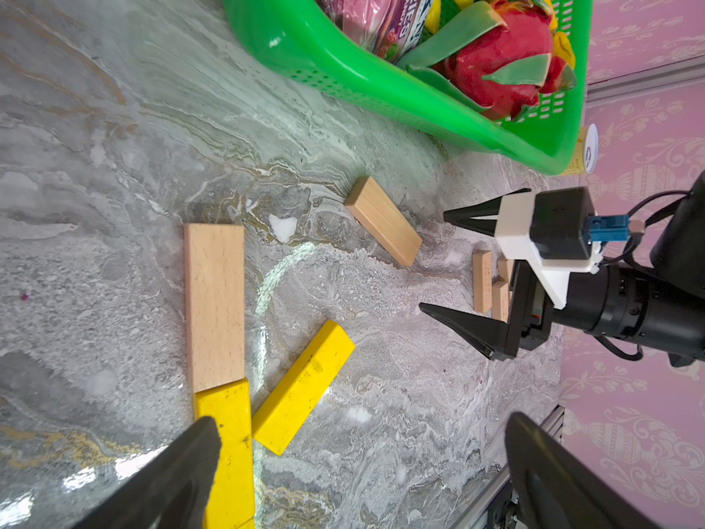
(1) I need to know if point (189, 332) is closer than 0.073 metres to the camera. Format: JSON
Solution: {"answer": false}
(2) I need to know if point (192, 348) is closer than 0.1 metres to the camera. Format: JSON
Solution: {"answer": false}
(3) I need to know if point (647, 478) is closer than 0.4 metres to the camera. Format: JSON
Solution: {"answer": false}
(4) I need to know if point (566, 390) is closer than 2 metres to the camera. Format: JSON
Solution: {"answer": true}
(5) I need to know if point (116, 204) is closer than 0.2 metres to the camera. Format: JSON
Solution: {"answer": true}
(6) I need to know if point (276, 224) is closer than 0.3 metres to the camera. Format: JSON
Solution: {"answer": true}
